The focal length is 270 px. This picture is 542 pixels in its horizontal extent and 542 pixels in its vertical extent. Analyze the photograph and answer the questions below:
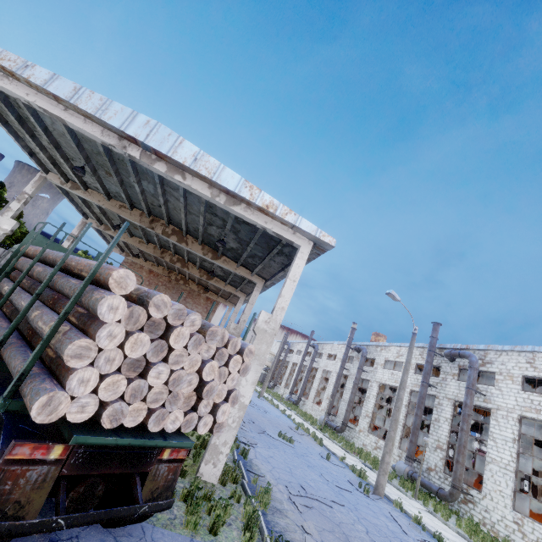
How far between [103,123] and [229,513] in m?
11.3

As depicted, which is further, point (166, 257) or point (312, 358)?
point (312, 358)

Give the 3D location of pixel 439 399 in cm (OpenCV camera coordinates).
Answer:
(1383, 1056, 2230)

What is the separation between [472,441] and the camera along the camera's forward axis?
5728 cm

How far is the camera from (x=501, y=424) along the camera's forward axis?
17531mm

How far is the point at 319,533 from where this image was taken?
7.23 metres

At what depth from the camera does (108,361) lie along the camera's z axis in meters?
3.39

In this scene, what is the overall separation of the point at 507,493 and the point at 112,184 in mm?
27780

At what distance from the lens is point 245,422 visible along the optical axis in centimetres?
1650

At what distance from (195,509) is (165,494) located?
1109 millimetres

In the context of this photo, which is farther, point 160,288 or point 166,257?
point 160,288

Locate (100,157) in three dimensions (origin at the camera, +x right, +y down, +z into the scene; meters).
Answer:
(-7.26, -4.81, 11.52)

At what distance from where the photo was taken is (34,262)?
5.27m

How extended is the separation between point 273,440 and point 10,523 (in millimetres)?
14362

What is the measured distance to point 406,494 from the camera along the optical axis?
52.7 ft

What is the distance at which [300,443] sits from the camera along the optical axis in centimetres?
1766

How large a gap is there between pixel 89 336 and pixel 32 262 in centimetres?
321

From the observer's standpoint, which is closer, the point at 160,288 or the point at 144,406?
the point at 144,406

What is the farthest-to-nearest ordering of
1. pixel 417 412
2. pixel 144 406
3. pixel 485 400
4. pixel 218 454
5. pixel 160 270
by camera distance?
pixel 160 270 > pixel 417 412 > pixel 485 400 > pixel 218 454 > pixel 144 406

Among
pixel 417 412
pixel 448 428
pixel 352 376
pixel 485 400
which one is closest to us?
pixel 485 400

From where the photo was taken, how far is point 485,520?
16062mm

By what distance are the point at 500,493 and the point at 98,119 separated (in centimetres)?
2716

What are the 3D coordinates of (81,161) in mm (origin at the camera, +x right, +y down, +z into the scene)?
(-8632, -5002, 12359)
